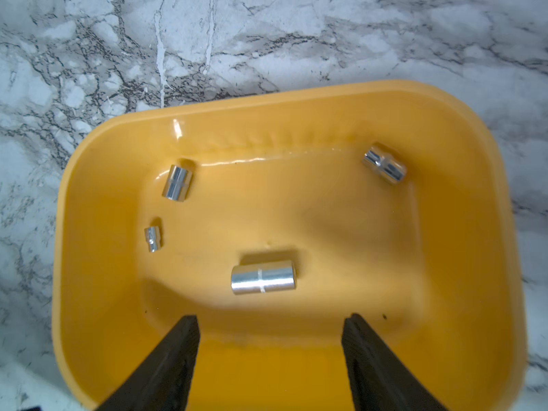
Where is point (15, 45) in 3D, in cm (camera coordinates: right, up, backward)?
(-27.6, 15.9, -23.8)

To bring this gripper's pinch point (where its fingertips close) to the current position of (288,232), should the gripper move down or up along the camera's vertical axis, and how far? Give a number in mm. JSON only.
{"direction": "up", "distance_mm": 29}

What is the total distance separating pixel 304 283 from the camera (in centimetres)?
17.8

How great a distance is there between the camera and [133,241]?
0.615 ft

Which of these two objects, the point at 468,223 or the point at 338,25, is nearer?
the point at 468,223

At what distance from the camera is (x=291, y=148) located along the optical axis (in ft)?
0.584

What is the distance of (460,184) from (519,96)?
4.08 inches

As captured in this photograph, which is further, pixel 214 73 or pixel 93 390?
pixel 214 73

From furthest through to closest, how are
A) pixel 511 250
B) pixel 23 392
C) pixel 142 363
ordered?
pixel 23 392 > pixel 511 250 > pixel 142 363

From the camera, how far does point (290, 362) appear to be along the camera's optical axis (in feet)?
0.515

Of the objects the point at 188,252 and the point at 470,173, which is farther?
the point at 188,252

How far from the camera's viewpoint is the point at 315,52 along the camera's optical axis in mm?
190

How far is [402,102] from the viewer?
121mm

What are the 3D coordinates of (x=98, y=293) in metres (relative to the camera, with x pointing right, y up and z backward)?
(-0.119, -0.056, -0.157)

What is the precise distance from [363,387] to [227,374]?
10.2 centimetres

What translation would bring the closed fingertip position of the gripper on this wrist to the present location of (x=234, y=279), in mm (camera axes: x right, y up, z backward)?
(-29, -2, -76)

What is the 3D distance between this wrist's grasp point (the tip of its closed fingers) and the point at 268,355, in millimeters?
86

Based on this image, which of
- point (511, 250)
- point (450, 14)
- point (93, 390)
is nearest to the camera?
point (511, 250)

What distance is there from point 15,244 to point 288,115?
28.7 cm

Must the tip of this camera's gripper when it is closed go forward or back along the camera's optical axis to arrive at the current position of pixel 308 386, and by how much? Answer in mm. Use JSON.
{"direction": "forward", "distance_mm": 41}

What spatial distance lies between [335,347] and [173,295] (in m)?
0.132

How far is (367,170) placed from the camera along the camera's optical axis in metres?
0.173

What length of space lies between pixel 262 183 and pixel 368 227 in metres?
0.087

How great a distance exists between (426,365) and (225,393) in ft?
0.396

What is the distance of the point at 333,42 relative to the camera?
0.188m

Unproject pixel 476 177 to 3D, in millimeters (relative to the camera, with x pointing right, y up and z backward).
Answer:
(102, 13, -117)

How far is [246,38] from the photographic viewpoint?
0.200 m
